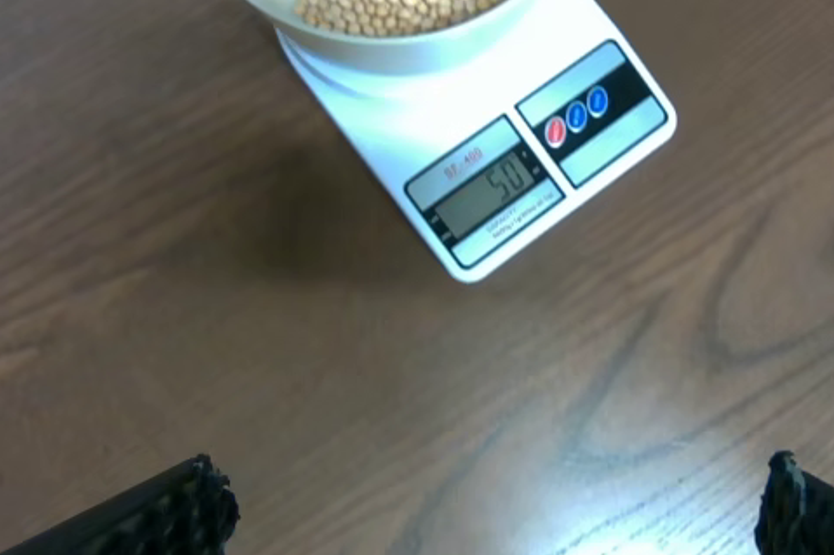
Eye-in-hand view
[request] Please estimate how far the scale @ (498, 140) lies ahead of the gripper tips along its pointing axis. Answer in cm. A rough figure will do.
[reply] 23 centimeters.
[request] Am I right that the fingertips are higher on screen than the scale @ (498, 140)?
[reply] No.
